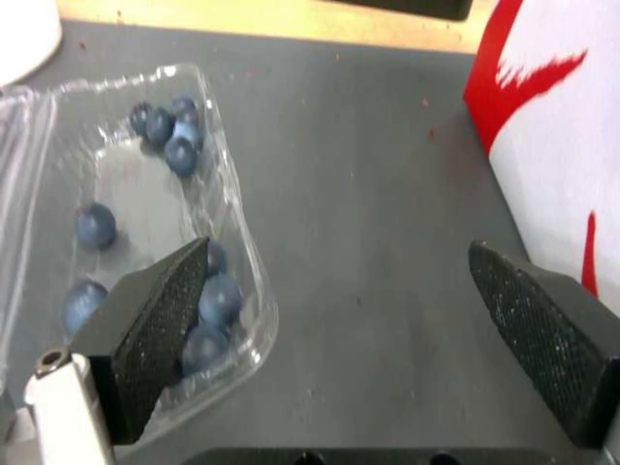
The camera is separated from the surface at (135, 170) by 22 cm.
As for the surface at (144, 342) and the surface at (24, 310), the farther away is the surface at (24, 310).
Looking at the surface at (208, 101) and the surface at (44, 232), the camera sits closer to the surface at (44, 232).
